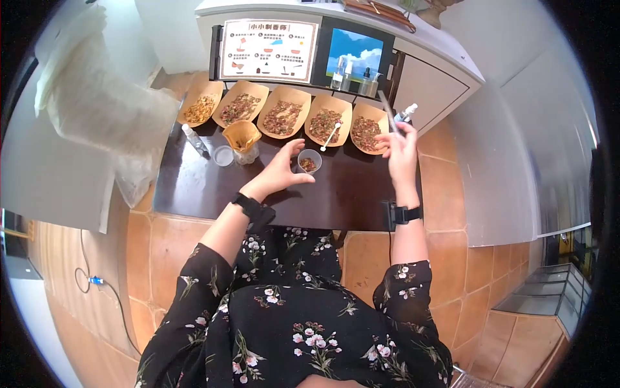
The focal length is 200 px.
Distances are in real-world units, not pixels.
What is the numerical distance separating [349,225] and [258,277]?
1.091ft

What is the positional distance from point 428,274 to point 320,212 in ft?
1.175

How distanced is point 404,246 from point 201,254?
38.1cm

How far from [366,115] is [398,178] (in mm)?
326

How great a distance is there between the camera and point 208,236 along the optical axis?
333mm

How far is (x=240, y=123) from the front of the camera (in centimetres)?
41.6

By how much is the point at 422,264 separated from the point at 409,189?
0.155 meters

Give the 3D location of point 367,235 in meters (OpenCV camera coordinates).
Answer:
(0.405, 0.257, 1.169)

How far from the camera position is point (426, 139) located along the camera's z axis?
4.762 ft

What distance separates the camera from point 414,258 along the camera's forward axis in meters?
0.331

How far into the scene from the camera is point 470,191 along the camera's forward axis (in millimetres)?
1388

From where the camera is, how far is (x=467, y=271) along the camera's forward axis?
1.228 metres

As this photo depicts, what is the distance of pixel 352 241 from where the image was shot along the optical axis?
3.714 feet

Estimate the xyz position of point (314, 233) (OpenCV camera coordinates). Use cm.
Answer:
(3.7, 11.8, 58.0)

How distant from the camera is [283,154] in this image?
0.422 metres

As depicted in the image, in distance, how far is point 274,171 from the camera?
405mm

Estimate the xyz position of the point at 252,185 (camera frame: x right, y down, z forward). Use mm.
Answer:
(-98, -16, 388)
